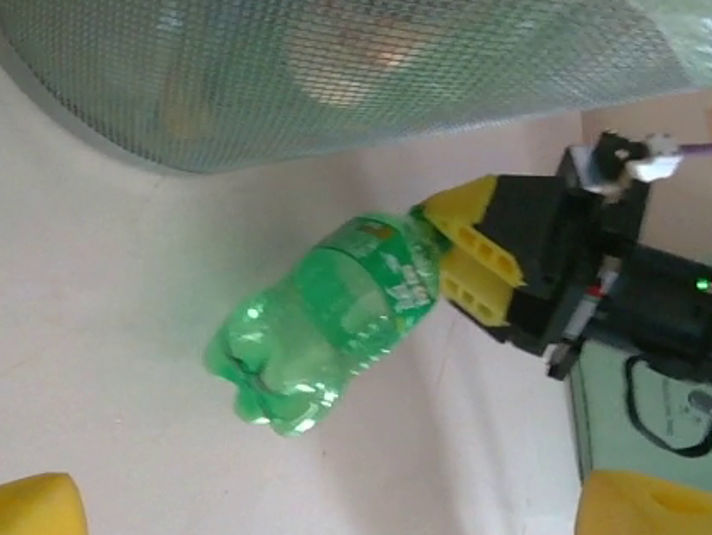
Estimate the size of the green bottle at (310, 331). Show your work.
Actual size ≈ 13.7 cm
Edges: (235, 407), (424, 218)
Size in pixels = √((424 − 235)² + (407 − 218)²) = 267 px
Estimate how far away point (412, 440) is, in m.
0.467
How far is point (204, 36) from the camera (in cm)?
21.1
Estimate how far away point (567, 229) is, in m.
0.318
